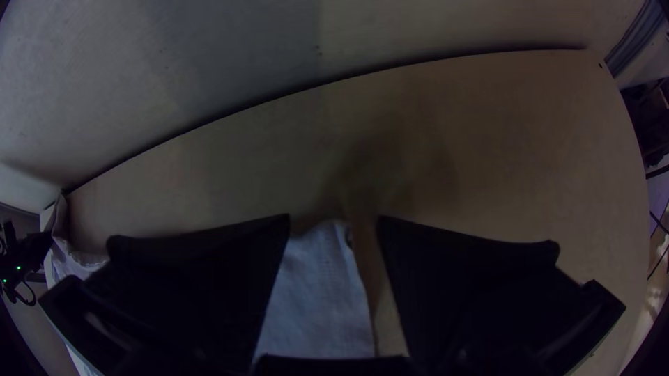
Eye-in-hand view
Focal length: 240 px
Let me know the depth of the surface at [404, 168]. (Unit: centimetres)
12.2 centimetres
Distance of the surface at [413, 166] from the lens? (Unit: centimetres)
12.1 centimetres
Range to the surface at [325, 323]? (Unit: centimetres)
10.5 centimetres
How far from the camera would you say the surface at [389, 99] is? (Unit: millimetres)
133 millimetres
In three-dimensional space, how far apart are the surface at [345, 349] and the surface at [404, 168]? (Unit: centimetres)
10.6 centimetres
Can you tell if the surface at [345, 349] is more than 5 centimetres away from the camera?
Yes
